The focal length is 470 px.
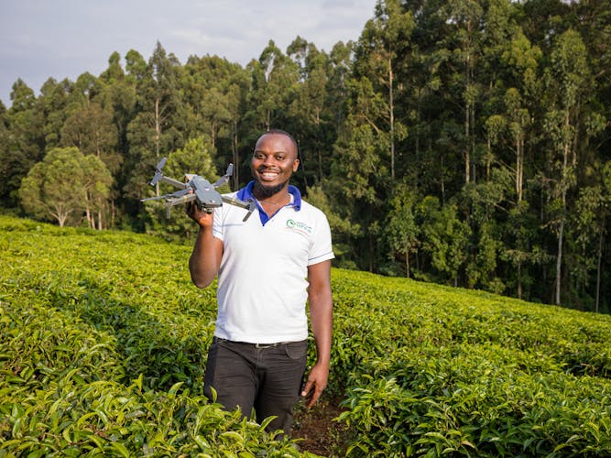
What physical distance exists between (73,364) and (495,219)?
20433 millimetres

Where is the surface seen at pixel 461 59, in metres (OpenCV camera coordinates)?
(7.25, -7.90, 21.55)

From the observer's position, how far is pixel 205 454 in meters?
1.53

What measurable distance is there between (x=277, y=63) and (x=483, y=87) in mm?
27757

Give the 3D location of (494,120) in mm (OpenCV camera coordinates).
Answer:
(7747, -4454, 18998)

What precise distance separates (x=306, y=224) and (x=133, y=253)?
7.57 m

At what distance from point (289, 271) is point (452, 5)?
2302cm

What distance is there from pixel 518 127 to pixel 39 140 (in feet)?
154

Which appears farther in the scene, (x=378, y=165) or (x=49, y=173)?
(x=49, y=173)

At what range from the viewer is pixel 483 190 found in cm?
1975

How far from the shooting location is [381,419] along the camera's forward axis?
258 centimetres

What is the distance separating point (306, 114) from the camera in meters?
38.4

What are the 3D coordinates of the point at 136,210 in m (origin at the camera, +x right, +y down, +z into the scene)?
(-16.01, -1.77, 44.40)

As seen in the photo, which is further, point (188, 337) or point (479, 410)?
point (188, 337)

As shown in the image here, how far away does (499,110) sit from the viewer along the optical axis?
63.9ft

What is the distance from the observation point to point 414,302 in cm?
727

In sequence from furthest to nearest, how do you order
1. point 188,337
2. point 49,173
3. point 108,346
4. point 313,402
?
point 49,173 → point 188,337 → point 108,346 → point 313,402

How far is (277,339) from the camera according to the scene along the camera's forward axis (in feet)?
7.41

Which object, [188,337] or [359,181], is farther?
[359,181]

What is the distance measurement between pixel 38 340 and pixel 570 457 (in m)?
2.87

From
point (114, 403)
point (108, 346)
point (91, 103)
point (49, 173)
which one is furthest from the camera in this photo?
point (91, 103)

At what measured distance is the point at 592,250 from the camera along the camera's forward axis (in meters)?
19.7

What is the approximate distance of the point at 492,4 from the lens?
66.8 ft
